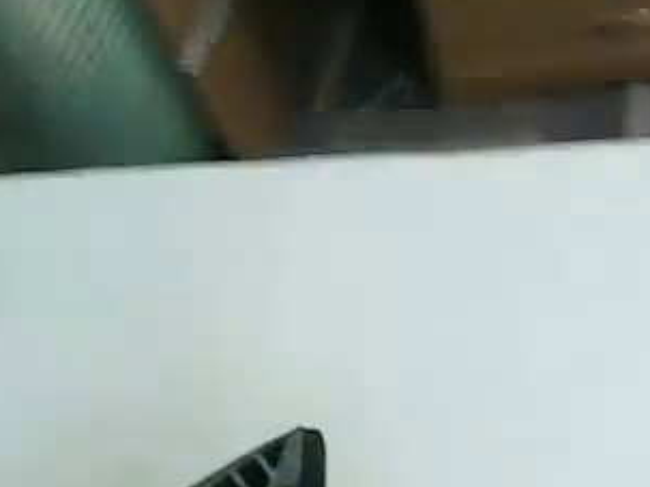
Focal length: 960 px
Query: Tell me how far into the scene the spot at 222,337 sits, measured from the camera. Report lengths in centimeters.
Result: 45.2
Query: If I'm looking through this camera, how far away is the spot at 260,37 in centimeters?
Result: 165.7
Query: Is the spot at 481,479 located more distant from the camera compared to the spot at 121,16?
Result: No
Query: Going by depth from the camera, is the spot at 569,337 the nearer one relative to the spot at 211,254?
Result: Yes
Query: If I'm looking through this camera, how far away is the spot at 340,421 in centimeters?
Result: 40.8
